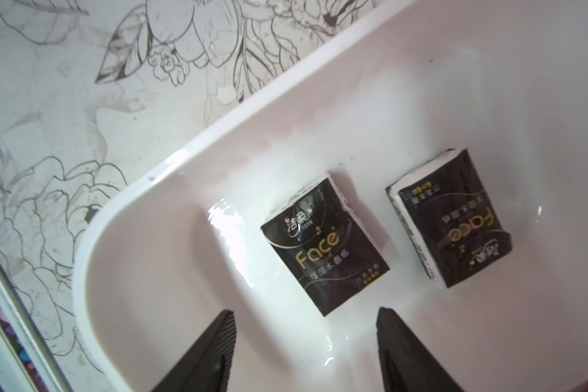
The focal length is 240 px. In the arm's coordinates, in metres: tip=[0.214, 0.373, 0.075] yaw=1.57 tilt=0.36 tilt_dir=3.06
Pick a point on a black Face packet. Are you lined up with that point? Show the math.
Black Face packet: at (314, 232)
Going straight down, the gripper lands at: (306, 277)
Gap right in the image ~ 0.004 m
Gap up in the image ~ 0.024 m
Image right, in the arm's axes = (cos(yaw), sin(yaw)) = (cos(1.57), sin(1.57)) = (0.001, 1.000)
Image up, in the arm's axes = (-sin(yaw), cos(yaw)) = (-1.000, 0.001)
Move = gap right * image right + gap up * image up = 0.004 * (0.001, 1.000) + 0.024 * (-1.000, 0.001) = (-0.024, 0.004) m
Goal = tip + move = (0.214, 0.373) + (-0.024, 0.004) = (0.190, 0.377) m
Length of the move = sqrt((-0.024)**2 + 0.004**2) = 0.024 m
Lined up (within 0.02 m)? 0.024 >= 0.02, so no
